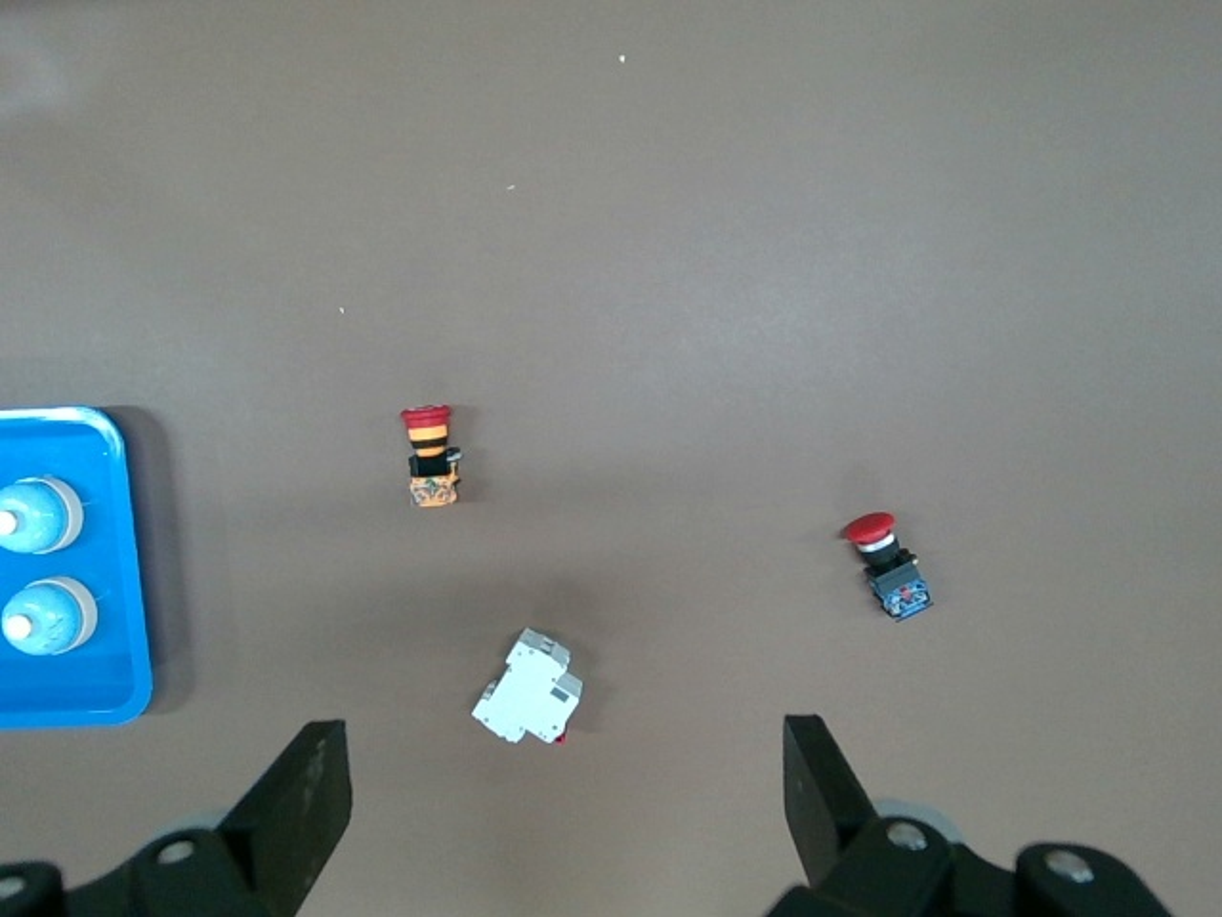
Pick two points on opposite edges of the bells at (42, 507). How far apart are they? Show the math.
True size ≈ 6.1 cm
Opposite edges: (42, 478), (42, 553)
Size in the image = 553 − 478 = 75 px
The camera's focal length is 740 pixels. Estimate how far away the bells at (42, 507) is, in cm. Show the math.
Depth = focal length × true size / size in the image = 740 × 6.1 / 75 = 60.2 cm
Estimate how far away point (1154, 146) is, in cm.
54.4
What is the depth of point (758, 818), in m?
0.618
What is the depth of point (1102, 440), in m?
0.569
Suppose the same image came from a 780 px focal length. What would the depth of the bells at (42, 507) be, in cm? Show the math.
Depth = focal length × true size / size in the image = 780 × 6.1 / 75 = 63.4 cm
